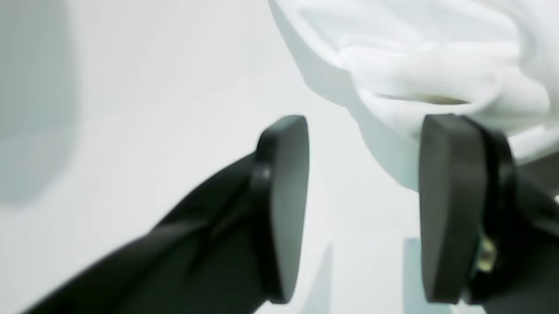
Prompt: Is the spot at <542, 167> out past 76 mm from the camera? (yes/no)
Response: Yes

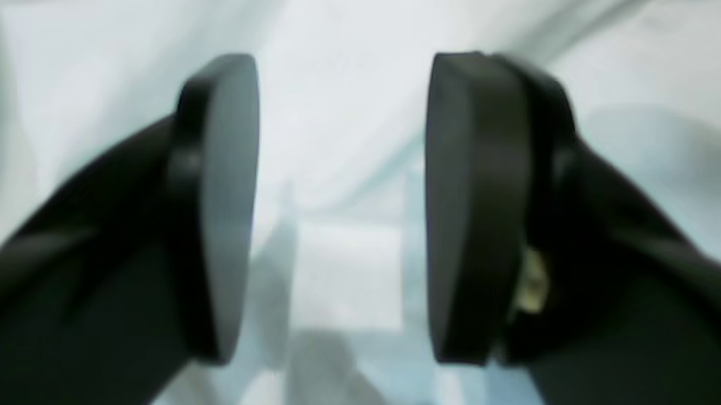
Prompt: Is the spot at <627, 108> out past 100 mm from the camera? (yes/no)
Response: Yes

